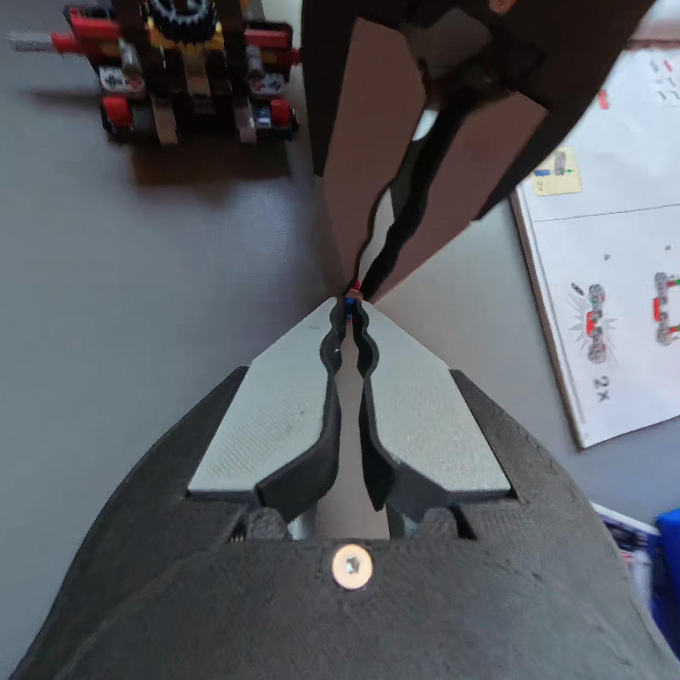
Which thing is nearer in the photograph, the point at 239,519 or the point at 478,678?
the point at 478,678

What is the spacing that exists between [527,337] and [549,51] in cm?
13.5

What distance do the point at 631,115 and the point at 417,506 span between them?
0.30 metres

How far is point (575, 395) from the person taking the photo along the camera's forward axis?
184 mm

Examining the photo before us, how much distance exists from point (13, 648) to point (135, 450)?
75 mm

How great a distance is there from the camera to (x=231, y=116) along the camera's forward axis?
154mm

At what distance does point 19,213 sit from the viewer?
14.3 cm

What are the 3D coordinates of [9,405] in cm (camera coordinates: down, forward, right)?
(2.5, 13.5, -12.8)

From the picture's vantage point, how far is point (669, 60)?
9.21 inches

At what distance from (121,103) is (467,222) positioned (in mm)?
144

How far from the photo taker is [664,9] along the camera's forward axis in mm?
219

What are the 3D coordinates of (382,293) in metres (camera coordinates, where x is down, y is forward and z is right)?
(-0.021, 0.148, 0.019)

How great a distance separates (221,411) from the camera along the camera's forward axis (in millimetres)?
82

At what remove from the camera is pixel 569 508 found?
6.0 cm

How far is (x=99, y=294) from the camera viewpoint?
0.15m

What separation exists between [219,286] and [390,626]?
143 mm

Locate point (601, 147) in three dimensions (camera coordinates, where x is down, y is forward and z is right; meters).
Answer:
(-0.126, 0.211, 0.172)

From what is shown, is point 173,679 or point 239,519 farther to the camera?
point 239,519

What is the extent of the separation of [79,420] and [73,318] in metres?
0.04

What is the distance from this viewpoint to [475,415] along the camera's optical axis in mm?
80
